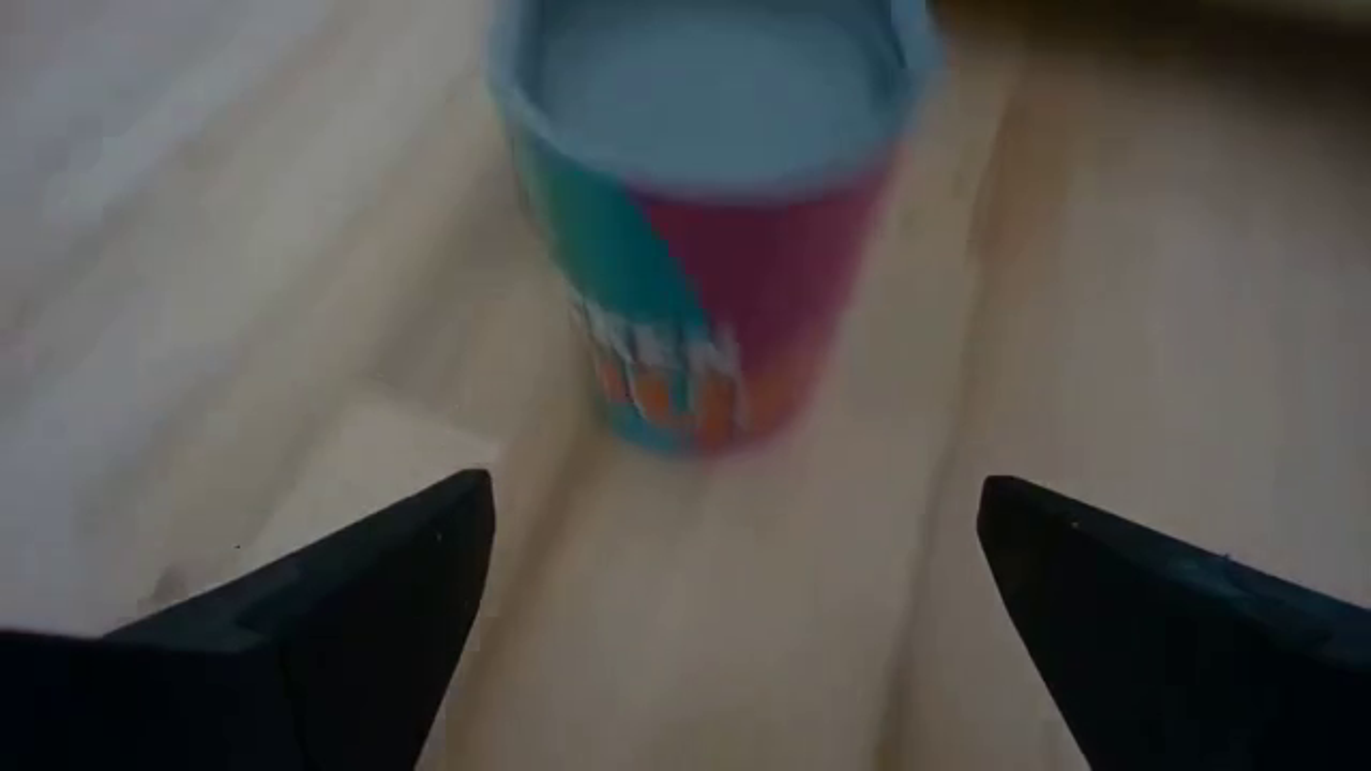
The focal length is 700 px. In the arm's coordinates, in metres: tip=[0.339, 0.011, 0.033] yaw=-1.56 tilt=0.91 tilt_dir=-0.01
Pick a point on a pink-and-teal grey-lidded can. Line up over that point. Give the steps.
Pink-and-teal grey-lidded can: at (707, 114)
Going straight down, the gripper lands at: (736, 585)
Error right in the picture ≈ -0.008 m
Error up in the picture ≈ 0.045 m
Picture right, in the arm's axes = (cos(yaw), sin(yaw)) = (cos(-1.56), sin(-1.56)) = (0.011, -1.000)
Picture up, in the arm's axes = (-sin(yaw), cos(yaw)) = (1.000, 0.011)
Move = error right × picture right + error up × picture up = -0.008 × (0.011, -1.000) + 0.045 × (1.000, 0.011) = (0.045, 0.008) m
Target = tip + move = (0.339, 0.011) + (0.045, 0.008) = (0.384, 0.019) m
Distance to move = √(0.045² + 0.008²) = 0.046 m
Lined up before moving (within 0.02 m)? 0.046 ≥ 0.02, so no
